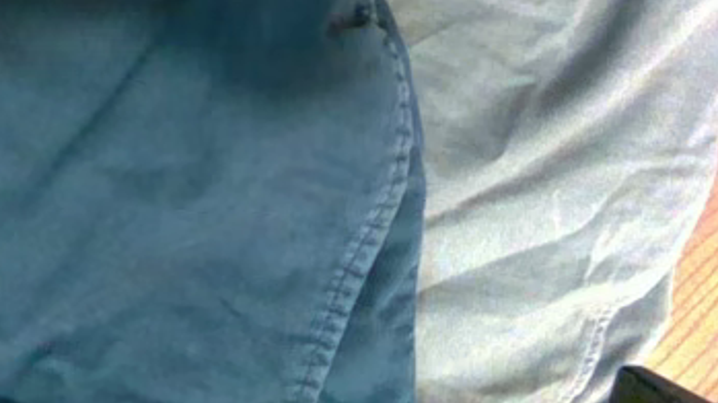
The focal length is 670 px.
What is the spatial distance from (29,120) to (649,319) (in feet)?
0.80

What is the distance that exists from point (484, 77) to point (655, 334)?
126 millimetres

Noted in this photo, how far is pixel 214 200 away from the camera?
222 mm

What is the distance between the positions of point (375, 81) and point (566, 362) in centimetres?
13.9

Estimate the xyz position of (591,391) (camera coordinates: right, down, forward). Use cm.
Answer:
(9.1, 7.5, 28.0)

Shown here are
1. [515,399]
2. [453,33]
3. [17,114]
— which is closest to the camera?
[17,114]

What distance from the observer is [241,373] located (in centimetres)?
24.2

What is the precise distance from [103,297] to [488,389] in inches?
5.96

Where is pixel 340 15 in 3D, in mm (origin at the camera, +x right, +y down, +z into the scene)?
(-6, -59, 211)

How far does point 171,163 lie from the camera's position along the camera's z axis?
21.9cm

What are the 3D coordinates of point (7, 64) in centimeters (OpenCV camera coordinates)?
(-11.4, -4.5, 20.3)

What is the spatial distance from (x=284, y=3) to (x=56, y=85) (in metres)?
0.08

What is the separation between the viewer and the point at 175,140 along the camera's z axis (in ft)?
0.71

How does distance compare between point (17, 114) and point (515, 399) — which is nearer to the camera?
point (17, 114)

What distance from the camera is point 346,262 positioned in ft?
0.76

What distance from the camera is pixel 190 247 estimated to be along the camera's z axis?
0.23m

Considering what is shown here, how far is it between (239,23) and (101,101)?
0.05 m

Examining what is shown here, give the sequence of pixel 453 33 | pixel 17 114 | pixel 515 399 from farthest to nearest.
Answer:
pixel 515 399
pixel 453 33
pixel 17 114

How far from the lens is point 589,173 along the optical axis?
259 mm

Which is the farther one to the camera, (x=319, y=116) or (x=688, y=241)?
(x=688, y=241)

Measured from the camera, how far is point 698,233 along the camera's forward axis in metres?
0.28

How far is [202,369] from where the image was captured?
0.24m

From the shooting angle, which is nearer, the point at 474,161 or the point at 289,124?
the point at 289,124
